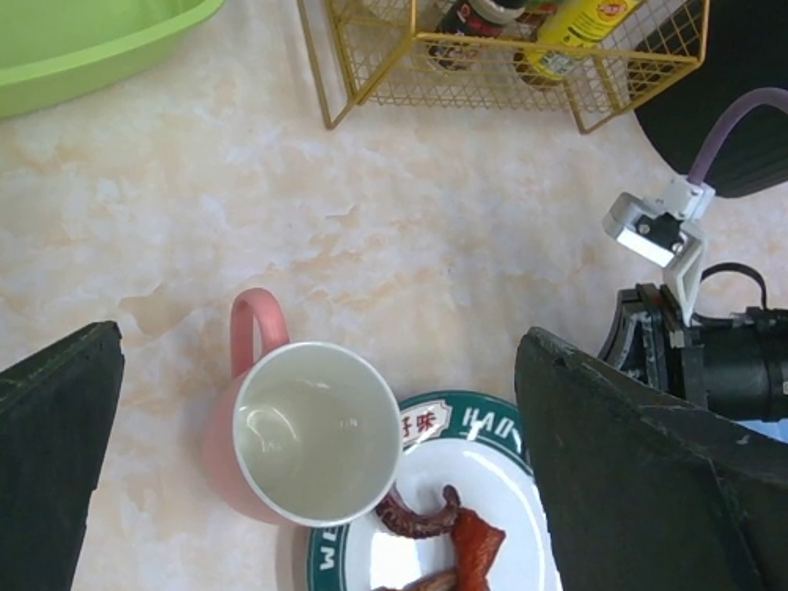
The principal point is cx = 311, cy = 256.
Please state where the mug is relative to the camera as three numbers (x, y, z) in centimetres, using axes x right, y down, z forward. (-0.5, 10.1, 37.9)
